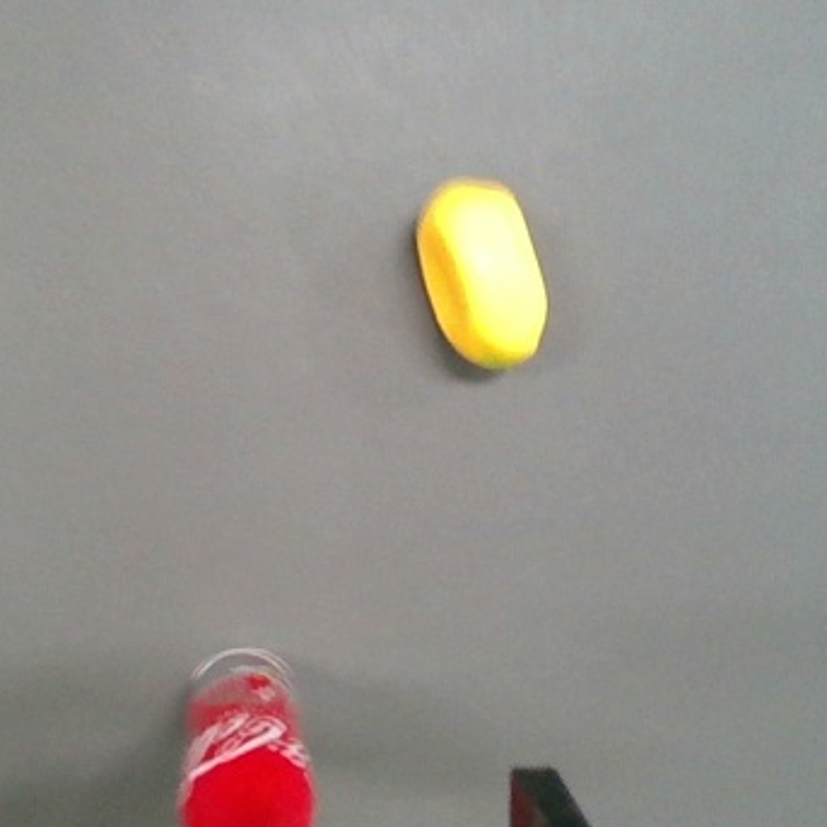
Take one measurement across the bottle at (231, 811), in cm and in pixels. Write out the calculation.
Physical span ≈ 5.0 cm
Edges: (179, 811), (314, 811)
Apparent span = 314 - 179 = 135 px
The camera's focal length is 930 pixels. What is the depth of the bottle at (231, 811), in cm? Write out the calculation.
Distance = focal length * physical span / apparent span = 930 * 5.0 / 135 = 34.4 cm
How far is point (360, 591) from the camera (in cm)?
46.5
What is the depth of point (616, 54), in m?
0.440
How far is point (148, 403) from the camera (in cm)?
44.4
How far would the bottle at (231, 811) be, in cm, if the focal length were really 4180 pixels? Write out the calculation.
Distance = focal length * physical span / apparent span = 4180 * 5.0 / 135 = 154.8 cm
